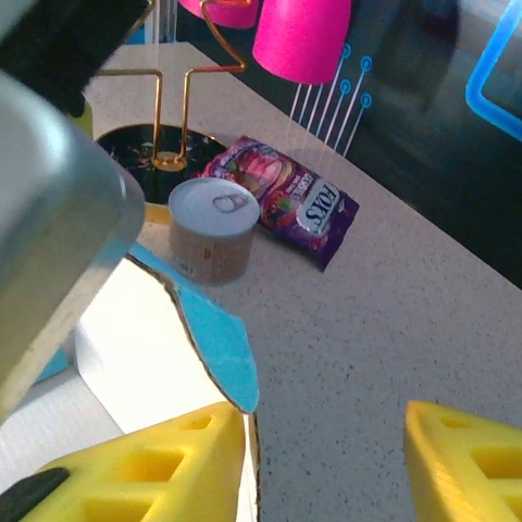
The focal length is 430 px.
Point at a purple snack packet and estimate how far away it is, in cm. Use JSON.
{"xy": [306, 211], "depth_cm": 43.4}
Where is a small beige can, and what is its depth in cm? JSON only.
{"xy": [215, 212], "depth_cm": 35.6}
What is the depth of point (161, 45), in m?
0.698
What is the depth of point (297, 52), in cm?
37.9
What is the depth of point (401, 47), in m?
0.495
